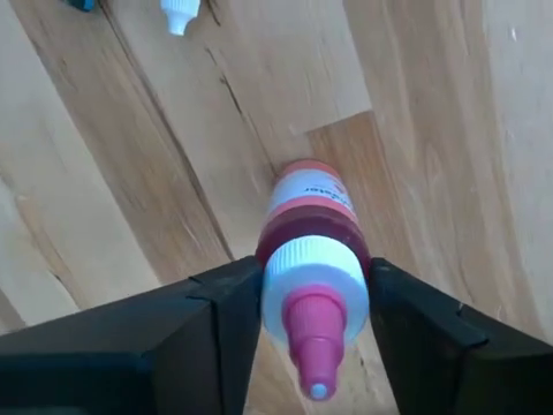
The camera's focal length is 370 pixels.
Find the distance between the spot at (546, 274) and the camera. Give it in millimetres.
184 mm
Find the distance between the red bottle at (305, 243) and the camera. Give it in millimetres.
93 mm
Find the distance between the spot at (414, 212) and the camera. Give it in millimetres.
177 mm
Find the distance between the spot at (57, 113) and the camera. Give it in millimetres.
171 mm
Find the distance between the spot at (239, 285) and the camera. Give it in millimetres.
79 mm
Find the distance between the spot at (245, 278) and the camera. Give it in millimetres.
84 mm
